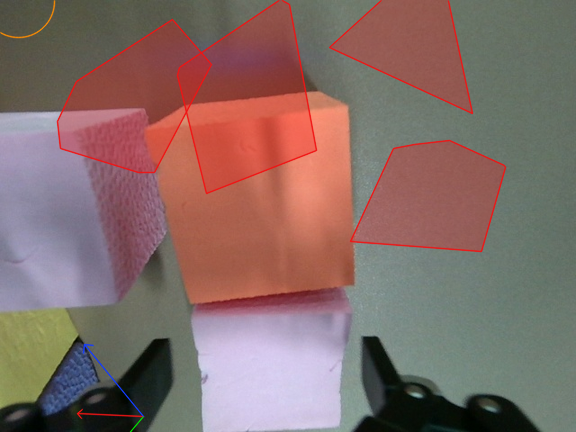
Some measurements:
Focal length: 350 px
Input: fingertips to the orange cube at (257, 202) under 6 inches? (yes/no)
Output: yes
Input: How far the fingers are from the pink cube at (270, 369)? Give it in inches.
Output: 1.3
